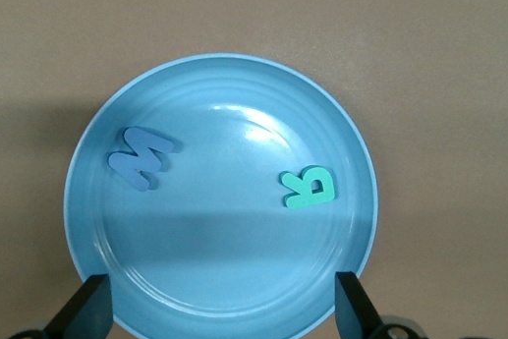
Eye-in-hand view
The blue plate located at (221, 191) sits 98 mm from the gripper's fingertips.
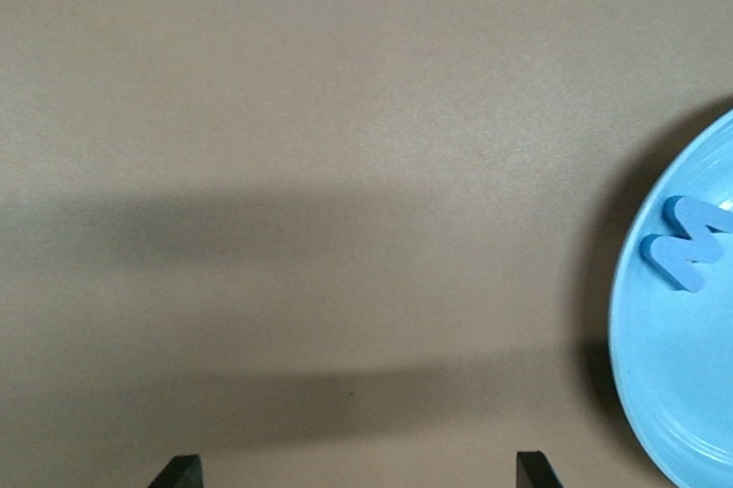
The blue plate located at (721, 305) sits 180 mm from the gripper's fingertips.
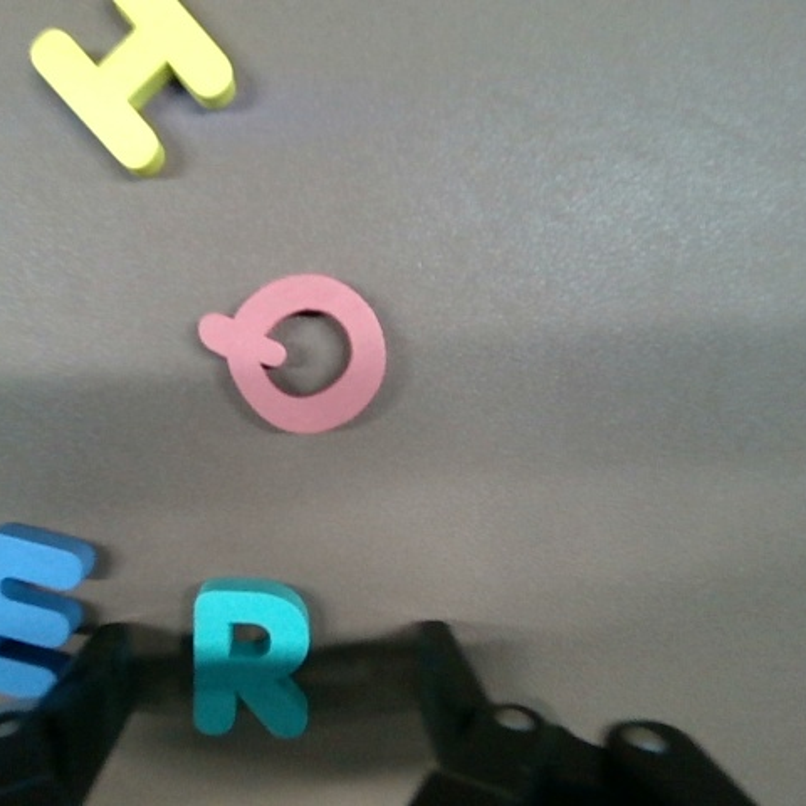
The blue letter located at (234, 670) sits 23 mm from the gripper's fingertips.
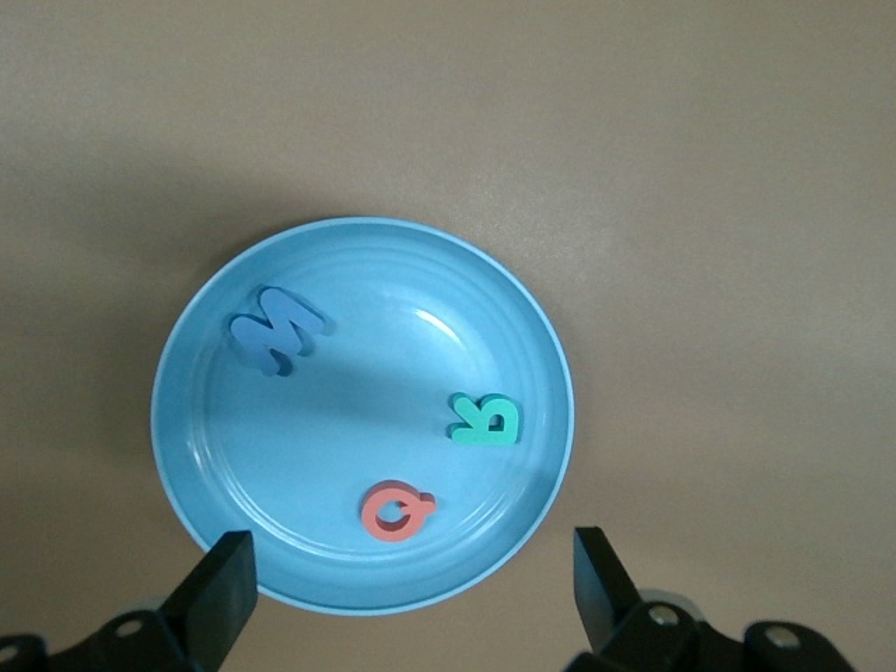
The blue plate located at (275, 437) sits 133 mm from the gripper's fingertips.
